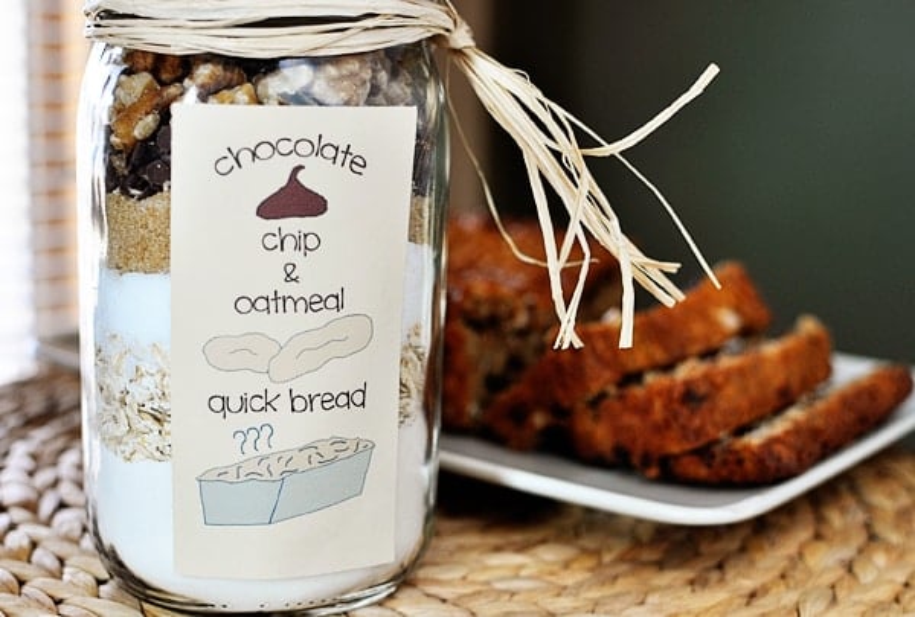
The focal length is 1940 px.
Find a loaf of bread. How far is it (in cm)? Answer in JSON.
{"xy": [653, 383], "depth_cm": 65.1}
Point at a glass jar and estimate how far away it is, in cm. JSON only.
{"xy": [263, 320], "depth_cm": 52.3}
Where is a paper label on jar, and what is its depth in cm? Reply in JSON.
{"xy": [285, 334], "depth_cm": 52.5}
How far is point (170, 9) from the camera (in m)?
0.514
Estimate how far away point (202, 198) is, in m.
0.517
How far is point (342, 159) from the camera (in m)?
0.523
